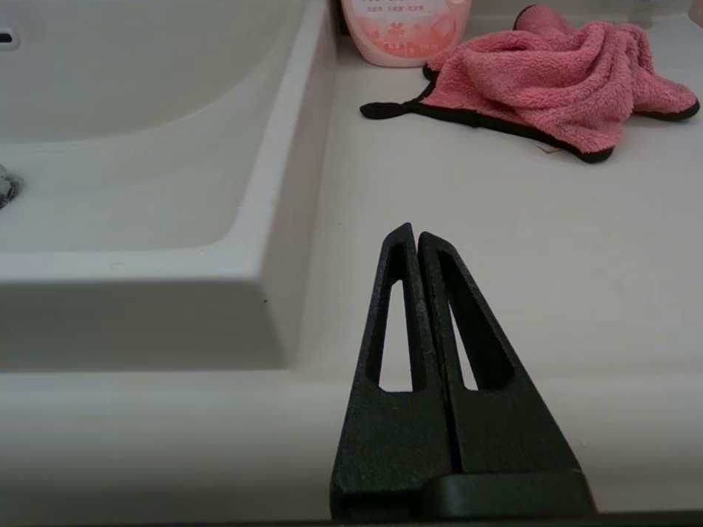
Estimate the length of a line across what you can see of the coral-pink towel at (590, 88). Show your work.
Physical span ≈ 19.7 cm
Edges: (434, 57), (697, 110)
Apparent span = √((697 − 434)² + (110 − 57)²) = 268 px
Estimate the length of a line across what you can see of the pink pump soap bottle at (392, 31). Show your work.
Physical span ≈ 9.3 cm
Edges: (351, 31), (463, 31)
Apparent span = 463 − 351 = 112 px
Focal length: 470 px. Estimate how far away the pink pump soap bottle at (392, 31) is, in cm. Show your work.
Distance = focal length × physical span / apparent span = 470 × 9.3 / 112 = 39.0 cm
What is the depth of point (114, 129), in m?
0.43
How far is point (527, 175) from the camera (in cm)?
29.4
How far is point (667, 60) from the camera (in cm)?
40.8
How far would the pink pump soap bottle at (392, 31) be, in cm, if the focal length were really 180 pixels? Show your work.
Distance = focal length × physical span / apparent span = 180 × 9.3 / 112 = 14.9 cm
